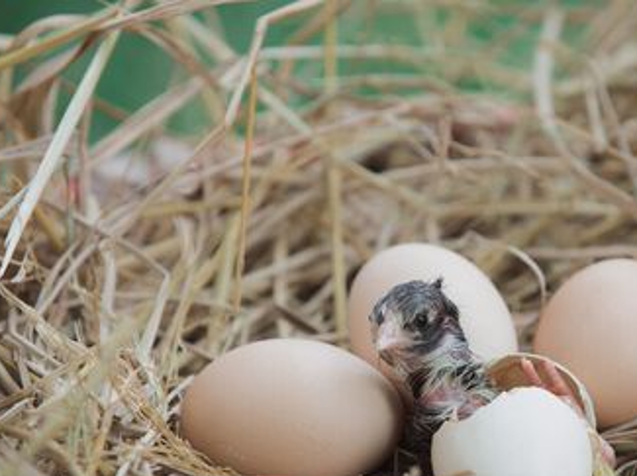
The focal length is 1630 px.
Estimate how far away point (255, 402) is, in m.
0.409
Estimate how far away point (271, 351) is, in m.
0.417
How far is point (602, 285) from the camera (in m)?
0.444
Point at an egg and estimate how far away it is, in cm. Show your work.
Pixel: (293, 412)
Edge pixels: (183, 404), (402, 420)
Apparent size = √((402 − 183)² + (420 − 404)²) = 220 px
True size ≈ 5.5 cm
Distance = focal length × true size ÷ apparent size = 1630 × 5.5 ÷ 220 = 40.8 cm
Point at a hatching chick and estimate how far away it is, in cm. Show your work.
Pixel: (441, 365)
Edge pixels: (375, 306), (612, 463)
Apparent size = √((612 − 375)² + (463 − 306)²) = 284 px
True size ≈ 7.3 cm
Distance = focal length × true size ÷ apparent size = 1630 × 7.3 ÷ 284 = 41.9 cm
